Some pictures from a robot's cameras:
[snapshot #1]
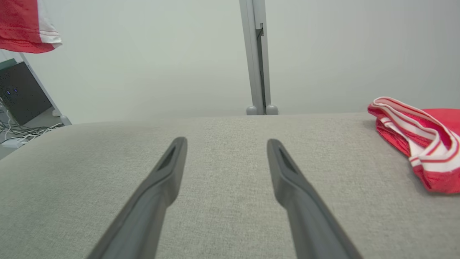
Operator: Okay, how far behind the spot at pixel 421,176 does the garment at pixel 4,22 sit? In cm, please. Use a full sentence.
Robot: The difference in camera distance, the garment at pixel 4,22 minus the spot at pixel 421,176, is 3.6 centimetres.
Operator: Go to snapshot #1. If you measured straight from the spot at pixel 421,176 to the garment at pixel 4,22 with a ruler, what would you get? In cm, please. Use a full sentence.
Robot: The spot at pixel 421,176 and the garment at pixel 4,22 are 55.9 centimetres apart.
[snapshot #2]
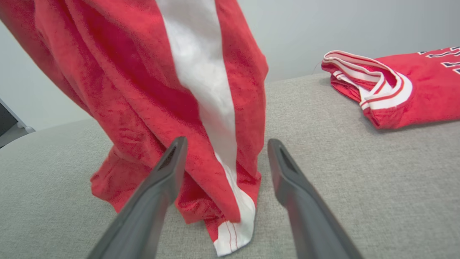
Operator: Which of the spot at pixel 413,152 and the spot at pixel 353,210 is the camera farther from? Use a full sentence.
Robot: Of the spot at pixel 413,152 and the spot at pixel 353,210, the more distant from the viewpoint is the spot at pixel 413,152.
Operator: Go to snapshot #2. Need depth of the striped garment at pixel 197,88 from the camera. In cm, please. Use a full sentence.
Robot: Along the camera's viewing axis, the striped garment at pixel 197,88 is 12.3 centimetres out.
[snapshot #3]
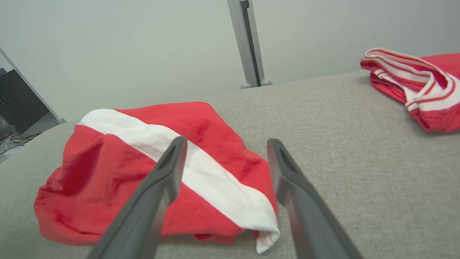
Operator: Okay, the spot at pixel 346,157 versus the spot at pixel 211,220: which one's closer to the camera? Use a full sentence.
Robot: Measured from the camera, the closer of the spot at pixel 346,157 and the spot at pixel 211,220 is the spot at pixel 211,220.
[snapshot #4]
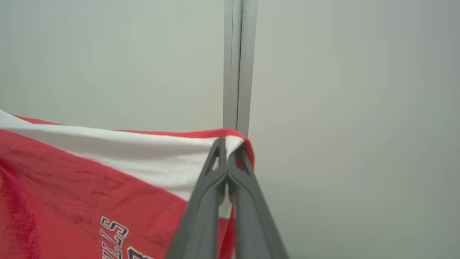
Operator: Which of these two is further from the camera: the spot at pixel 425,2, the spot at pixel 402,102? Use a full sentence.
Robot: Between the spot at pixel 425,2 and the spot at pixel 402,102, the greater distance from the camera belongs to the spot at pixel 402,102.
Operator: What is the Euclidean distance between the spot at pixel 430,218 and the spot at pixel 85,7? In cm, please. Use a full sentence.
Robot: The 3D distance between the spot at pixel 430,218 and the spot at pixel 85,7 comes to 103.6 centimetres.
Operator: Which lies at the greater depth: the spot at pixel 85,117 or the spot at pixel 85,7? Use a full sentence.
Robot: Measured from the camera, the farther of the spot at pixel 85,117 and the spot at pixel 85,7 is the spot at pixel 85,117.
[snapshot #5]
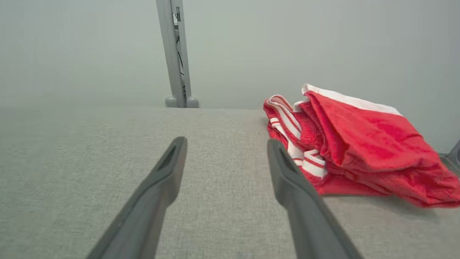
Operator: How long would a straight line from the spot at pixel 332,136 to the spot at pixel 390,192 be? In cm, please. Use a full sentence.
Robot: The distance from the spot at pixel 332,136 to the spot at pixel 390,192 is 9.6 centimetres.
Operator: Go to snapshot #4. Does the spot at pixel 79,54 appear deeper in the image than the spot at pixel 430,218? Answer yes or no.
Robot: Yes
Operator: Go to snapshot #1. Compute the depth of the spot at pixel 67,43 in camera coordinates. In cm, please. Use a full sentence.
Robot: Seen from the camera, the spot at pixel 67,43 lies at a depth of 77.8 centimetres.
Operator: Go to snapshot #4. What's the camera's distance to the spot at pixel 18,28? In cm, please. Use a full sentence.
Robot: By my estimate, the spot at pixel 18,28 is 60.8 centimetres from the camera.
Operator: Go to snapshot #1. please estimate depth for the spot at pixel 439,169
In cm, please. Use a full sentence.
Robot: Measured from the camera, the spot at pixel 439,169 is 20.6 centimetres away.
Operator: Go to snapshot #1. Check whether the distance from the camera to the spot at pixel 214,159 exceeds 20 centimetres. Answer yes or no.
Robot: Yes
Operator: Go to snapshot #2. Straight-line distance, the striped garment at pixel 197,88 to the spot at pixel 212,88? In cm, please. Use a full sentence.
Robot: Taking depth into account, the striped garment at pixel 197,88 and the spot at pixel 212,88 are 0.9 centimetres apart.
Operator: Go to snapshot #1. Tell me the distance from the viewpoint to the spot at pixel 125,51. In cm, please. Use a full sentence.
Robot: The image puts the spot at pixel 125,51 at a depth of 74.3 centimetres.
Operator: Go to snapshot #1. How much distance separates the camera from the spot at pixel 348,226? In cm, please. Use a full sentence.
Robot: The distance between the camera and the spot at pixel 348,226 comes out to 20.1 centimetres.
